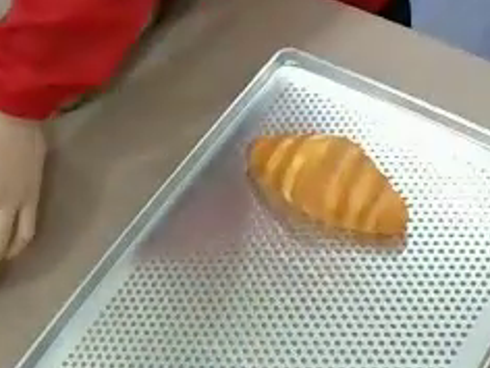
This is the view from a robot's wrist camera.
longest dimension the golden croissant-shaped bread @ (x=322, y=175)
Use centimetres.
about 12.6 cm
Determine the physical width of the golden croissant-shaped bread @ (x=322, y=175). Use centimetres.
about 6.7 cm
